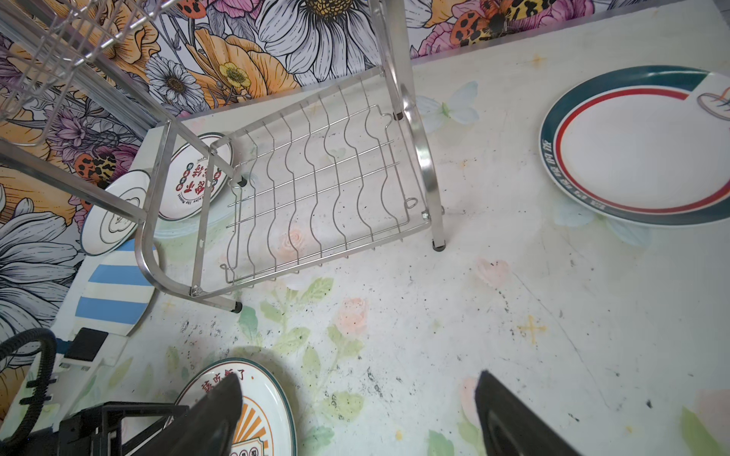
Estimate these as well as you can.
1. Moving the teal-rimmed plate @ (264, 436) horizontally to reach the round teal-banded plate @ (635, 133): right or left?
right
2. is the round teal-banded plate @ (635, 133) down or up from the teal-rimmed plate @ (264, 436) in the photo? one word answer
up
